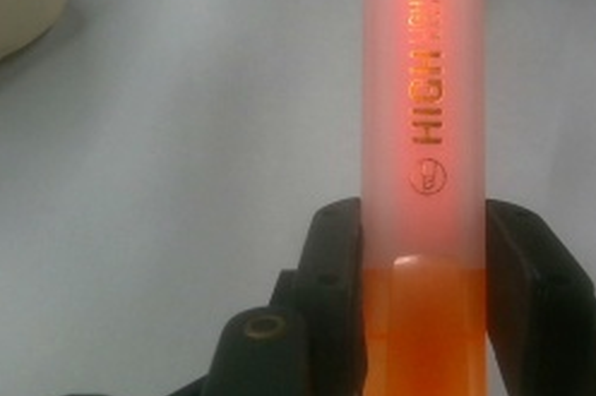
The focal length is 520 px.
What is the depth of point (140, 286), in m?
0.16
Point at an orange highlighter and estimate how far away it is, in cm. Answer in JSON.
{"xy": [424, 193], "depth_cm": 8.4}
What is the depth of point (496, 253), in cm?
8.7
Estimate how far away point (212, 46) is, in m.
0.18
